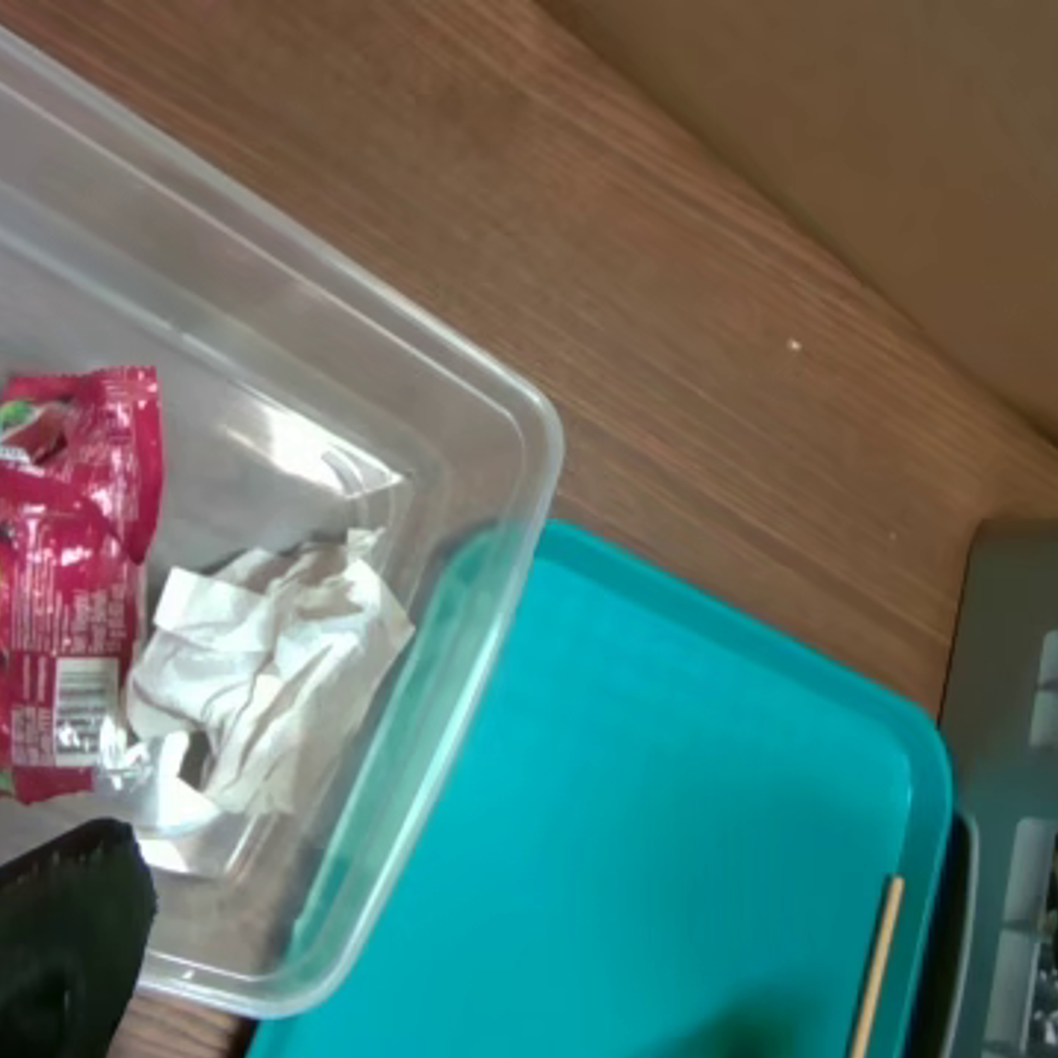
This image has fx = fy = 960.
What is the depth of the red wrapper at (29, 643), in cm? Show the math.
Actual span ≈ 12.4 cm
Edge pixels: (25, 800), (38, 379)
Apparent span = √((38 − 25)² + (800 − 379)²) = 421 px
Depth = focal length × actual span ÷ apparent span = 960 × 12.4 ÷ 421 = 28.3 cm
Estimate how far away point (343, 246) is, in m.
0.38
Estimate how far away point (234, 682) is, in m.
0.30
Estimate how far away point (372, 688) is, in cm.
31.4
